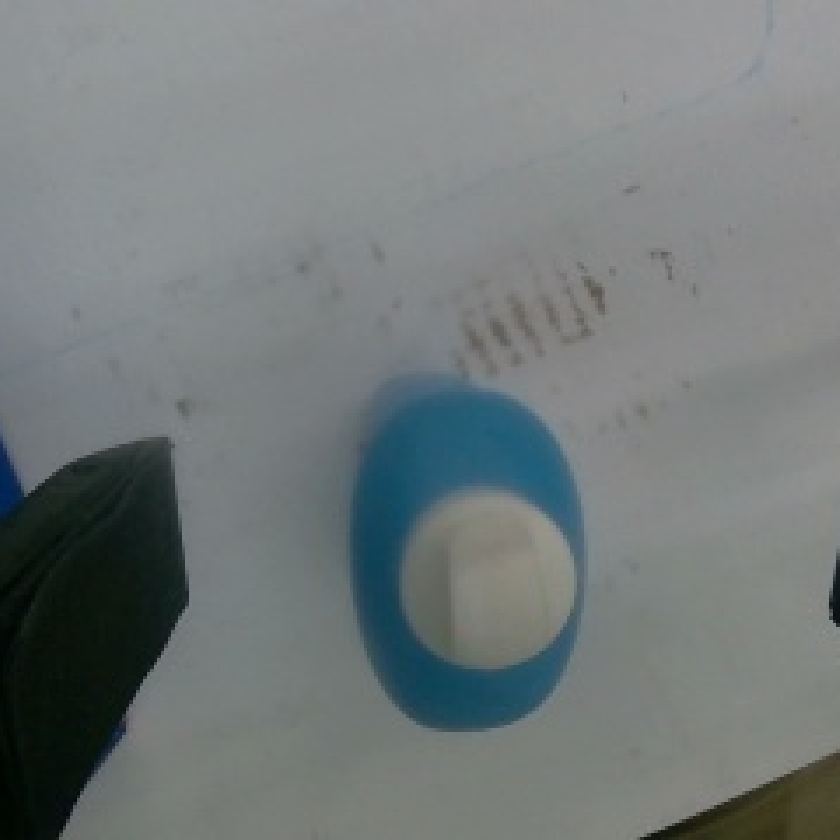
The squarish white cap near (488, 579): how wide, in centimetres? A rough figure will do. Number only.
3
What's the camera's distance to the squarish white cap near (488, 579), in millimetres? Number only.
139
